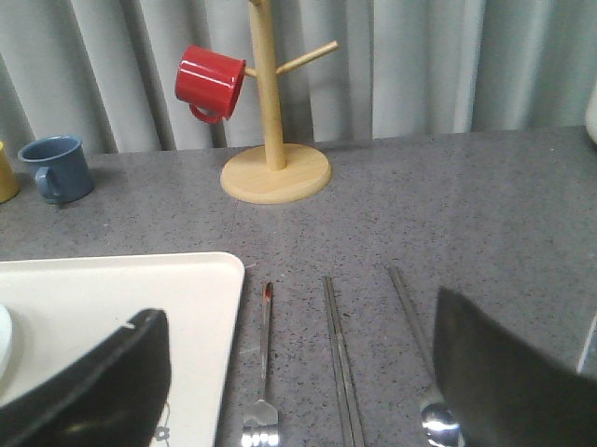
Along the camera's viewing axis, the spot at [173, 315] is 41.4 cm out.
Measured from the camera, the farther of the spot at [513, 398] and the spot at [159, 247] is the spot at [159, 247].
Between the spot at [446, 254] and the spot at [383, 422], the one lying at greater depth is the spot at [446, 254].
